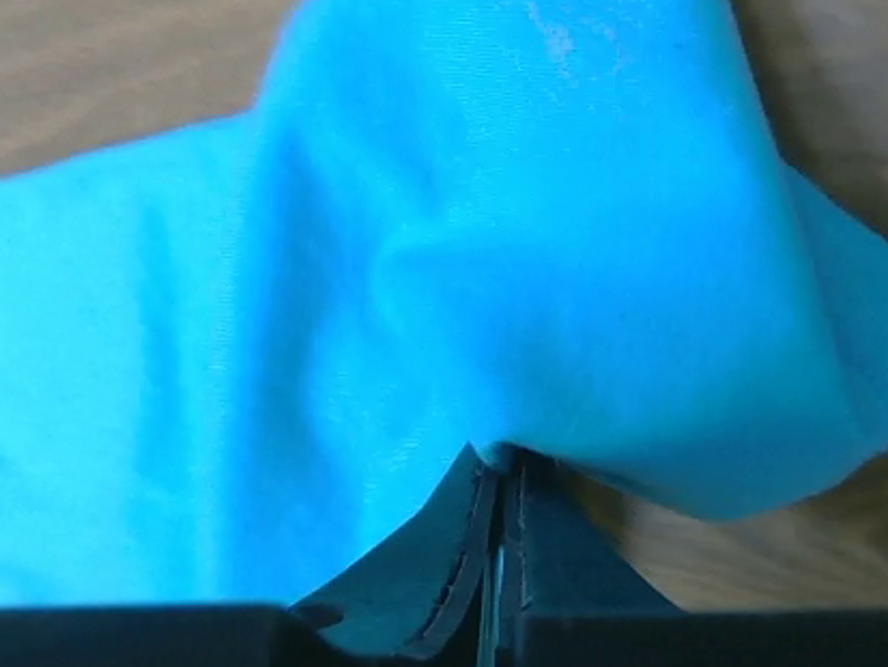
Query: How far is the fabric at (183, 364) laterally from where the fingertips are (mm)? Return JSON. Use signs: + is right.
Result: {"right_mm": -82}
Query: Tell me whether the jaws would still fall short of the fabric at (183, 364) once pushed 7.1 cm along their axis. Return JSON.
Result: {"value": false}
